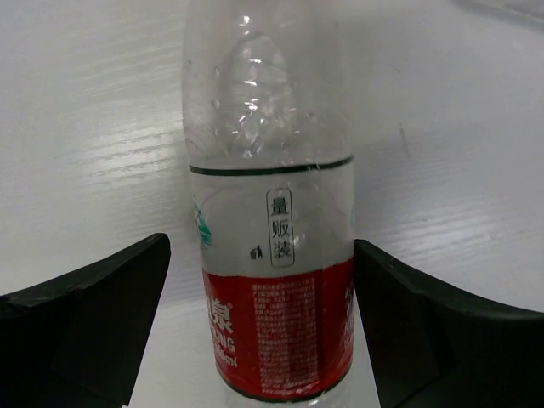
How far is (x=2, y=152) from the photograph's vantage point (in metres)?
0.157

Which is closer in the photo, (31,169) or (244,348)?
(244,348)

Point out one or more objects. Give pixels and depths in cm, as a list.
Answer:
- red label (287, 331): 11.6 cm

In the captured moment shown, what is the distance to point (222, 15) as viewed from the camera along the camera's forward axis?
0.463 ft

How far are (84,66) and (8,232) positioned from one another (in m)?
0.093

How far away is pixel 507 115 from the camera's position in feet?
0.528

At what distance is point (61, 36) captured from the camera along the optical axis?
0.145 meters

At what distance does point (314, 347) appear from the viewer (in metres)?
0.119

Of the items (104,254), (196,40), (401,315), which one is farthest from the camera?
(104,254)

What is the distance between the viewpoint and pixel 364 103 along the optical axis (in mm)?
157

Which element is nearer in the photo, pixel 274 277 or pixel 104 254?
pixel 274 277

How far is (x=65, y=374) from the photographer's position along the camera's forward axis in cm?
7.7

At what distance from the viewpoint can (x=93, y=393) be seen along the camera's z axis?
9.0 centimetres

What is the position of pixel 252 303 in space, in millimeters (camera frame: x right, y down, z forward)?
(-6, 32, 113)

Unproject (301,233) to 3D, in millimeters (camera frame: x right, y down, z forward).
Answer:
(10, 9, 111)

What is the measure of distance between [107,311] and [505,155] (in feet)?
0.616

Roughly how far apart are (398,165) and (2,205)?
19.7cm

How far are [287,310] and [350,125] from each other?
0.305 ft
